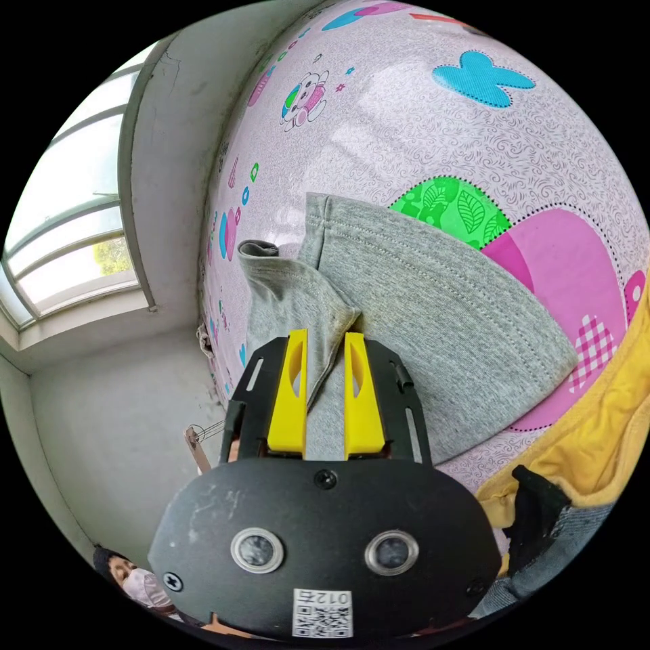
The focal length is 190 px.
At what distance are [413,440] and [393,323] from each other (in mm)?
77

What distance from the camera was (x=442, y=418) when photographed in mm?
104

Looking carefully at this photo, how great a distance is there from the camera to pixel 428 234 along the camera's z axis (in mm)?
91

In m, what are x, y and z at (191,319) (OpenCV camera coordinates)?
(-1.087, -0.095, 1.356)

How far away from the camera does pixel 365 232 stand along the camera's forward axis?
12.2 centimetres

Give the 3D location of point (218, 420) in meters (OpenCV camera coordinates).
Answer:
(-0.858, 0.728, 1.321)

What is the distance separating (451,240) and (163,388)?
1.785 metres

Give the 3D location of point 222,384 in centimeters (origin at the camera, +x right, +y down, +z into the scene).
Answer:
(-59.1, 31.6, 99.9)

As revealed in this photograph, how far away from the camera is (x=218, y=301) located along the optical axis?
59.1cm

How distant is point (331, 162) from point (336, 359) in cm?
17.8

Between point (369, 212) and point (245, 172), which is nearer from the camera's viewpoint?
point (369, 212)

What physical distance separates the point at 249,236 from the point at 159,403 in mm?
1581

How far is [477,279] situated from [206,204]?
917 mm

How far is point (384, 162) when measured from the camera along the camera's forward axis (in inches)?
3.80

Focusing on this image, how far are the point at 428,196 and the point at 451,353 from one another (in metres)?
0.093

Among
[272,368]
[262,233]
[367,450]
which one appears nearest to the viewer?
[367,450]

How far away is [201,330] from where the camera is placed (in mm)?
1069

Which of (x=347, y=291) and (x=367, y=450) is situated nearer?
(x=367, y=450)

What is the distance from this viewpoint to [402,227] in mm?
101

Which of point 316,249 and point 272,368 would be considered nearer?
point 272,368

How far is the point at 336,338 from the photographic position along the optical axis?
0.152 meters

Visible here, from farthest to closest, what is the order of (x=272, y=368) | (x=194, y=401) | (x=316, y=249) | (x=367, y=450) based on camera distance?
1. (x=194, y=401)
2. (x=316, y=249)
3. (x=272, y=368)
4. (x=367, y=450)

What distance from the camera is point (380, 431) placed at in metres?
0.063
